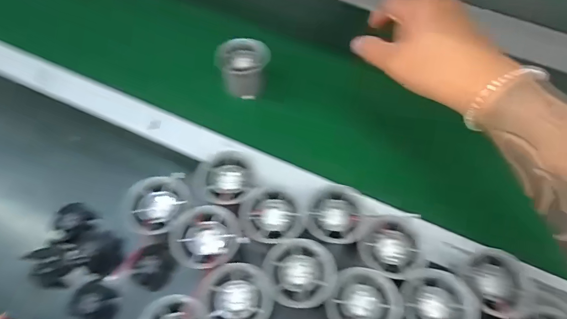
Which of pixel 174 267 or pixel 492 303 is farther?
pixel 174 267

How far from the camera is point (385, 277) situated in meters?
0.312

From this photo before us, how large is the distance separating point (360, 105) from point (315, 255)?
209mm

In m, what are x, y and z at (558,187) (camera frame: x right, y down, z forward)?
(0.170, 0.017, 0.224)

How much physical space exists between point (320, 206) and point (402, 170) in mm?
153

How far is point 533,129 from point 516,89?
0.098 feet

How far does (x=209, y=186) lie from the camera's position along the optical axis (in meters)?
0.354

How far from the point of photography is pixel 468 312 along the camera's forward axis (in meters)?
0.302

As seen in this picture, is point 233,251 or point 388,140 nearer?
point 233,251

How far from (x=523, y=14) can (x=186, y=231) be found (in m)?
1.266

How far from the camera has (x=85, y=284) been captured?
0.346m

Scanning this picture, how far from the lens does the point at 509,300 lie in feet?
1.023

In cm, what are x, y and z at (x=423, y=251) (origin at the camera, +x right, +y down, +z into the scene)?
(12.7, 8.3, 32.9)

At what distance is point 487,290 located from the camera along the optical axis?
1.040 ft

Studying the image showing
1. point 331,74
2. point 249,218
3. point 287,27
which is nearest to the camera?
point 249,218

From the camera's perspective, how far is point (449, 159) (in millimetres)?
431

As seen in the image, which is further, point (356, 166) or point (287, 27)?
point (287, 27)

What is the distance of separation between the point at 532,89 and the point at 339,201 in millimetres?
181

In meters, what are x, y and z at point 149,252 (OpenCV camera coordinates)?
(-0.135, 0.094, 0.365)

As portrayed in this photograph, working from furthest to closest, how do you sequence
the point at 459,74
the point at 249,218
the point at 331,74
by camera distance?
the point at 331,74 > the point at 249,218 > the point at 459,74

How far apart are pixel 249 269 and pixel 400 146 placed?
0.248 meters

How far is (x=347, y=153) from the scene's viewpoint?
0.455m

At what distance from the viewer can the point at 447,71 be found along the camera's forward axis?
0.297 m
